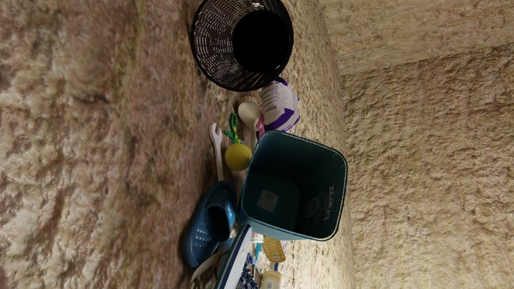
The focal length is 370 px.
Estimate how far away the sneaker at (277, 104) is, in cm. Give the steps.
Edges: (279, 76), (279, 131)
Real size across the line of sight ≈ 14.5 cm
Apparent size = 131 - 76 = 55 px
Distance from the camera = focal length · real size / apparent size = 370 · 14.5 / 55 = 97.5 cm
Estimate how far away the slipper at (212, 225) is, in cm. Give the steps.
Edges: (231, 184), (192, 268)
Real size across the line of sight ≈ 18.3 cm
Apparent size = √((231 - 192)² + (268 - 184)²) = 93 px
Distance from the camera = focal length · real size / apparent size = 370 · 18.3 / 93 = 72.8 cm
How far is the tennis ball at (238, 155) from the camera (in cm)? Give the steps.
Edges: (238, 143), (238, 171)
Real size across the line of sight ≈ 6.5 cm
Apparent size = 171 - 143 = 28 px
Distance from the camera = focal length · real size / apparent size = 370 · 6.5 / 28 = 85.9 cm
